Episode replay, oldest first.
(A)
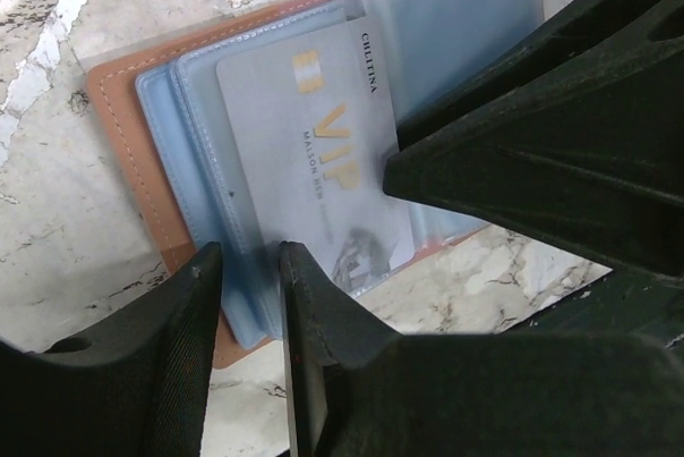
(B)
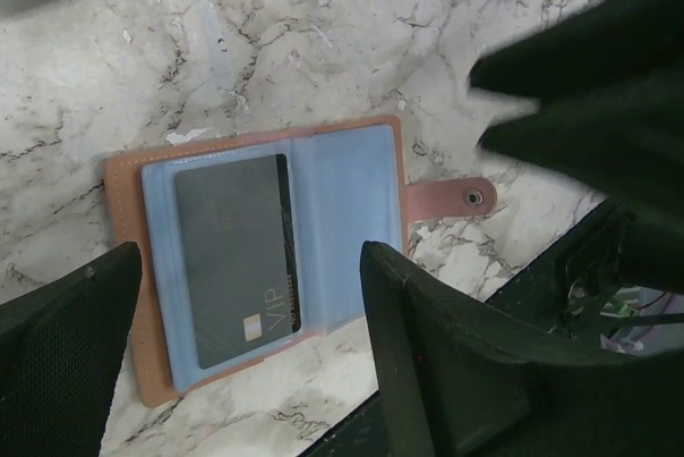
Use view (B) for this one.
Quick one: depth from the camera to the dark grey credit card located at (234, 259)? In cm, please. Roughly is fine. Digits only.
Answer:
21
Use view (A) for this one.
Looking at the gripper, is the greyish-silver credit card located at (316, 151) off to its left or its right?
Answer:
right
